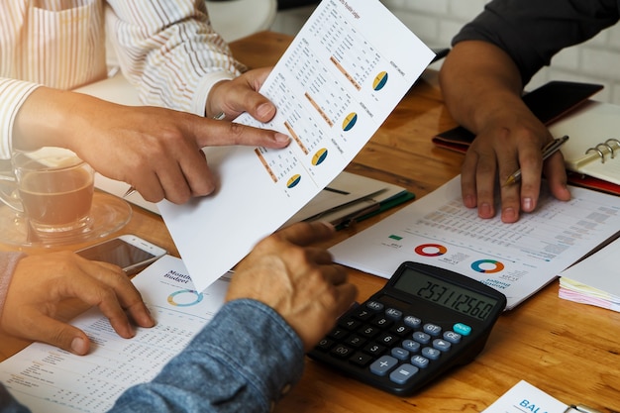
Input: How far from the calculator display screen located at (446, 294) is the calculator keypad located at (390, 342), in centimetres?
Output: 8.3cm
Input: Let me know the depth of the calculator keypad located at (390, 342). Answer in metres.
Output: 1.068m
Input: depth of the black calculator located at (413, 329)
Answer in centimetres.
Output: 108.2cm
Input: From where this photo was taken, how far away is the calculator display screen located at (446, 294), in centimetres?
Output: 112.1cm
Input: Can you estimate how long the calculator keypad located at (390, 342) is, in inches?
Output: 4.4in
